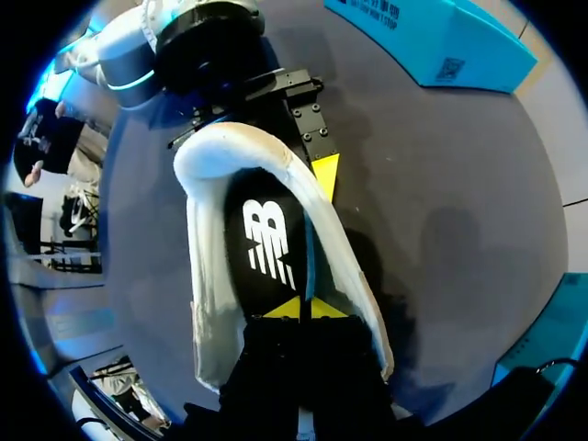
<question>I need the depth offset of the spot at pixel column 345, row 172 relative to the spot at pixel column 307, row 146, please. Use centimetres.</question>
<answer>5.0</answer>
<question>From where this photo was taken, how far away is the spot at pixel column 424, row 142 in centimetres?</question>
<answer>16.5</answer>
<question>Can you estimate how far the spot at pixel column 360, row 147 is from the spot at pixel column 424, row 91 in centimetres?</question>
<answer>14.1</answer>
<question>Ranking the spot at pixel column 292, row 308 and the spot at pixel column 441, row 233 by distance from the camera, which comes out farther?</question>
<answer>spot at pixel column 441, row 233</answer>
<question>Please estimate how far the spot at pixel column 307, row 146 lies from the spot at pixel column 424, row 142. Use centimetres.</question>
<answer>13.8</answer>
